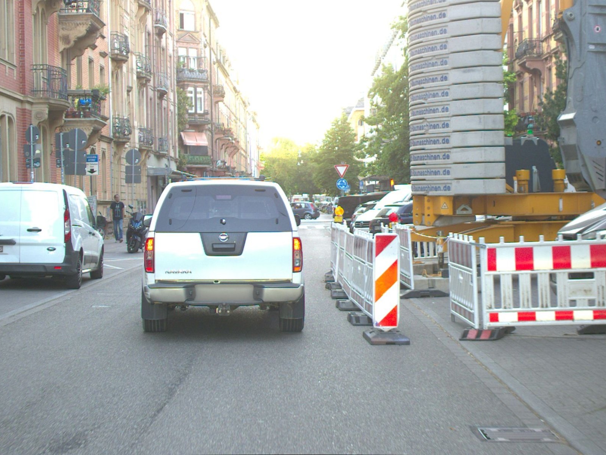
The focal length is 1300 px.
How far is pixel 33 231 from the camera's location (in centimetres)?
2155

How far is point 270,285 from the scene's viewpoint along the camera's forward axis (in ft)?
45.7

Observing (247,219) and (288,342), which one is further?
(247,219)

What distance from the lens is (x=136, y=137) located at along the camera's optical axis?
56261mm

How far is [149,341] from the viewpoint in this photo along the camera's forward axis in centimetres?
1415

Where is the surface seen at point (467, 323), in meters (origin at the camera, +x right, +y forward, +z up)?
(2.07, 16.29, -1.20)

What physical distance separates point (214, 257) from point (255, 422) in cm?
475

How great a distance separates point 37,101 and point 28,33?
1.95 metres

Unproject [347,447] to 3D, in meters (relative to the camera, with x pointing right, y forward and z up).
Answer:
(0.28, 8.26, -1.39)

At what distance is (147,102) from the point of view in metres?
62.8

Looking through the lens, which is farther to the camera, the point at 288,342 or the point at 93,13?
the point at 93,13

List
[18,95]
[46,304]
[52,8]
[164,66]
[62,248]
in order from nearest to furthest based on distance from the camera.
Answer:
[46,304] < [62,248] < [18,95] < [52,8] < [164,66]

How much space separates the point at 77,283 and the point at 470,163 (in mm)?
7062

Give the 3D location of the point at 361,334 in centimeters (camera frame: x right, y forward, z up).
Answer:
(68, 1492, -122)

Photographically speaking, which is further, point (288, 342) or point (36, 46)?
point (36, 46)

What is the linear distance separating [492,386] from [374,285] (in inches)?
238

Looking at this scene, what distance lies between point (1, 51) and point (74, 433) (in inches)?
1037

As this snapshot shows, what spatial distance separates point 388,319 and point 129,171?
43876 millimetres

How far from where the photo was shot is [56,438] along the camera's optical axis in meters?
8.45

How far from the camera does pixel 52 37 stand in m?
39.9

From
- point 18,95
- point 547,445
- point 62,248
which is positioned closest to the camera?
point 547,445

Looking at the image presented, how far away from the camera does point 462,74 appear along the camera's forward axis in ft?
73.6

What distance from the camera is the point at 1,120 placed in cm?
3366
